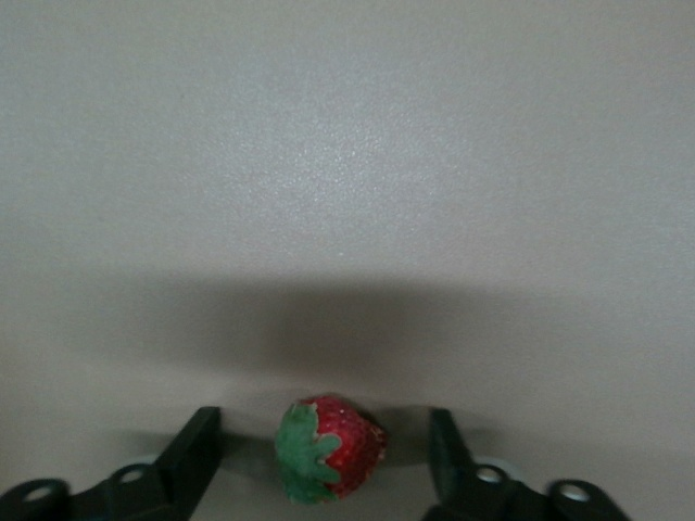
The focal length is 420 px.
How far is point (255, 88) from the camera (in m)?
0.14
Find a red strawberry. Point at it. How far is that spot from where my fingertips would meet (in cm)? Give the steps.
Where the fingertips would meet: pixel (324, 424), depth: about 16.4 cm
Red strawberry: pixel (329, 447), depth: about 12.9 cm
Ahead = object depth - fingertip depth = 12.9 - 16.4 = -3.5 cm
Right of the fingertips: about 0.4 cm
Down from the fingertips: about -0.6 cm
Distance = sqrt(ahead^2 + right^2 + down^2) = sqrt((-3.5)^2 + 0.4^2 + (-0.6)^2) = 3.6 cm
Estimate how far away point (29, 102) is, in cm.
13.9
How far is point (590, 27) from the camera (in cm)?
13.9
